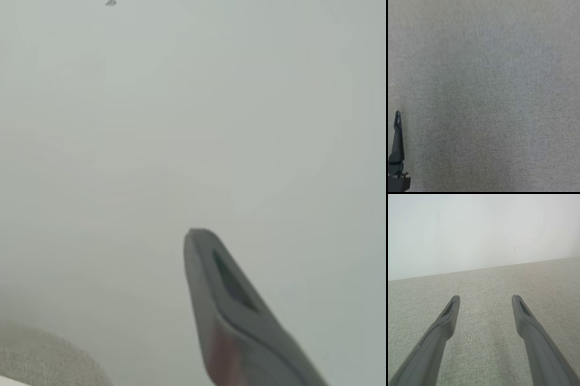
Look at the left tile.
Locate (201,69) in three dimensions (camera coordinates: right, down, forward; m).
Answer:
(0.005, -0.092, 0.389)

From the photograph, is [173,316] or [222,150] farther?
[173,316]

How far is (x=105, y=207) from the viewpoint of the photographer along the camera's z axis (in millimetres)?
431

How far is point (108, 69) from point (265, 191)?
0.18 m

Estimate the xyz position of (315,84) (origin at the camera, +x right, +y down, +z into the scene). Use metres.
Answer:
(0.093, -0.083, 0.419)

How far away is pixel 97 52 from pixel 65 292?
23.2cm

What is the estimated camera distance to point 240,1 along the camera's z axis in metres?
0.37

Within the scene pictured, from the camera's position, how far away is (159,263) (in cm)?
47.7

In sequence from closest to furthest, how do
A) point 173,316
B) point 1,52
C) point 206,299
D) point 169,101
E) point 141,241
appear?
point 206,299 → point 1,52 → point 169,101 → point 141,241 → point 173,316

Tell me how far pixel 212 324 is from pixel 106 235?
364mm

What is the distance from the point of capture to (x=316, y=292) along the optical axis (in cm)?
54.2

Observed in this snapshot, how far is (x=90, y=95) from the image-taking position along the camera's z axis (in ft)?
1.24

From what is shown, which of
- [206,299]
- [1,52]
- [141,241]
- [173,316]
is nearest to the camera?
[206,299]

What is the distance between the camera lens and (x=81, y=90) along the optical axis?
1.226 ft

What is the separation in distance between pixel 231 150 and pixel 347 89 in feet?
0.33

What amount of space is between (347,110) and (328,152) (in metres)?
0.04

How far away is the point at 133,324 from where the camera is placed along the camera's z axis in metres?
0.51

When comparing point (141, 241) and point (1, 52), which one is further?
point (141, 241)

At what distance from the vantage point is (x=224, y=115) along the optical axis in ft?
1.35

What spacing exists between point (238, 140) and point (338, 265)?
0.612ft

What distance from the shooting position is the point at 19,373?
12.56 inches

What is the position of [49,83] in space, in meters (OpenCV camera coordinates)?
(-0.105, -0.082, 0.364)

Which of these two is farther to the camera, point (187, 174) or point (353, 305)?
point (353, 305)
